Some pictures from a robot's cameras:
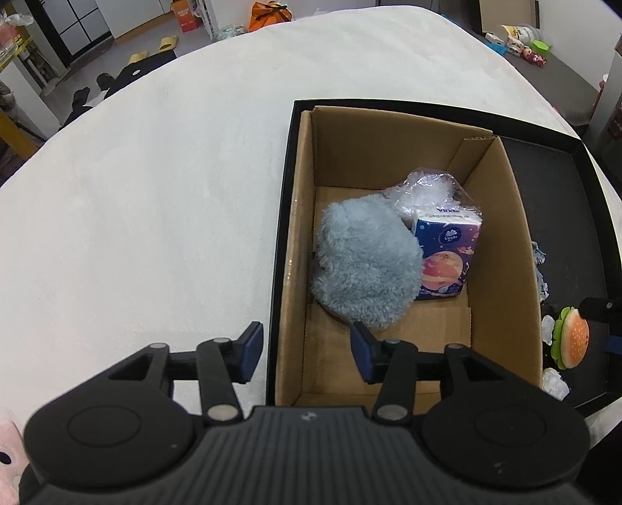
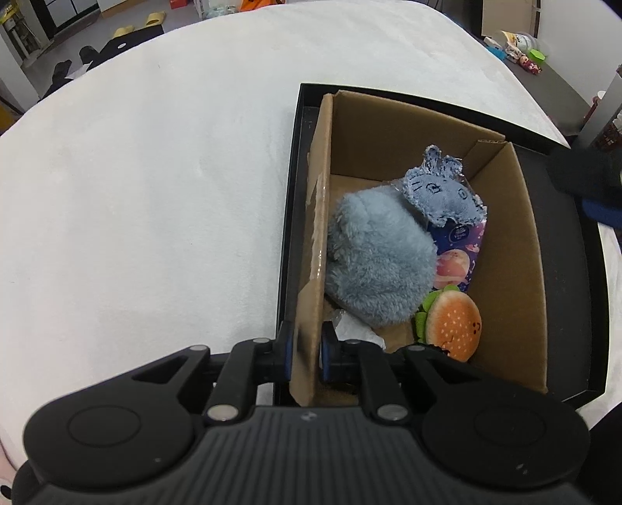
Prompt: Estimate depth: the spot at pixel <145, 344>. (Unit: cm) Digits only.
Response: 19.9

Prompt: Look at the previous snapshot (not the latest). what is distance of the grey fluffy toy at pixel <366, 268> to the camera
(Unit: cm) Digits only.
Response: 15.2

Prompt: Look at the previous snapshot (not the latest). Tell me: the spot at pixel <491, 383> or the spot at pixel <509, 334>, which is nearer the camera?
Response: spot at pixel <491, 383>

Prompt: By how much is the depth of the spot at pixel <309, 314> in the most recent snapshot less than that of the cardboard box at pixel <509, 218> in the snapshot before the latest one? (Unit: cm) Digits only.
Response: 3.3

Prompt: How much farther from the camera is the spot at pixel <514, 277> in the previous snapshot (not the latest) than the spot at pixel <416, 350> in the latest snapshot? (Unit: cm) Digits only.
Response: 5.7

